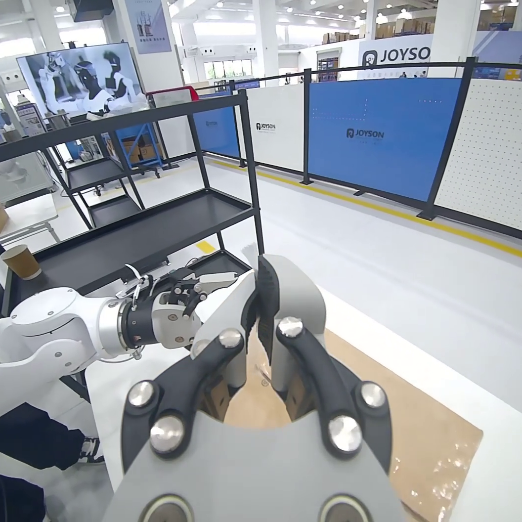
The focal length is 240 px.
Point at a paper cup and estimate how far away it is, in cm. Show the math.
Location: (21, 261)
Edge pixels: (11, 248), (31, 278)
Apparent span = sqrt((31 - 11)^2 + (278 - 248)^2) = 36 px
True span ≈ 9.6 cm
Depth = focal length * true span / apparent span = 240 * 9.6 / 36 = 64.0 cm
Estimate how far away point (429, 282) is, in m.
1.451
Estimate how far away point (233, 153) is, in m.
3.329
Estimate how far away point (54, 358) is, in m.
0.268
